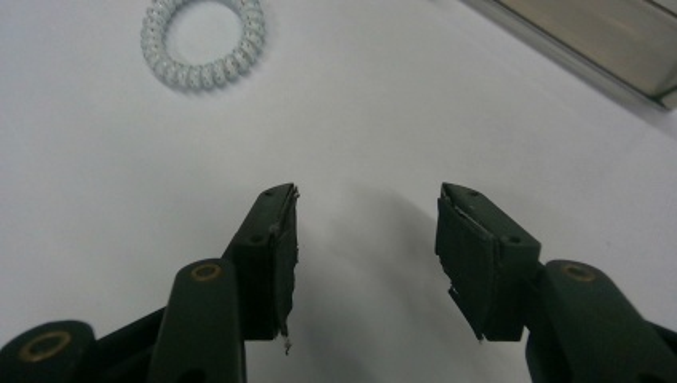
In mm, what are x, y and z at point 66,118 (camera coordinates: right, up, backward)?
(-116, 31, -147)

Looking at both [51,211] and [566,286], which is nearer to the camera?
[566,286]

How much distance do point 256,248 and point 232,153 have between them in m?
0.078

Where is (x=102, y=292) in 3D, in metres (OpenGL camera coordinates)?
(-0.089, -0.039, -0.131)

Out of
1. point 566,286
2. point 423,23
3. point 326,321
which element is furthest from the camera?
point 423,23

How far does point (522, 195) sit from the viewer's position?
0.422 feet

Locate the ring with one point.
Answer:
(201,40)

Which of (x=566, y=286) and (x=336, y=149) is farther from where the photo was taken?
(x=336, y=149)

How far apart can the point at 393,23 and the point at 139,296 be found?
0.148 meters

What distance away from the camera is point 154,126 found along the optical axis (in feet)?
0.471

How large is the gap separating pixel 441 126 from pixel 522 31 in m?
0.053

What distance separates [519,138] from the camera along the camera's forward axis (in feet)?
0.435

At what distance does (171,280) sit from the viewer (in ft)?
0.428

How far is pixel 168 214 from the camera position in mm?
136

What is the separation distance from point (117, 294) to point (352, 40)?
13.7 centimetres

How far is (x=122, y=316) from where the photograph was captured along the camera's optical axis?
0.129 m

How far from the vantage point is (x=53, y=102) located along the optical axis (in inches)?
5.87

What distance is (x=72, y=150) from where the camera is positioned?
0.144m
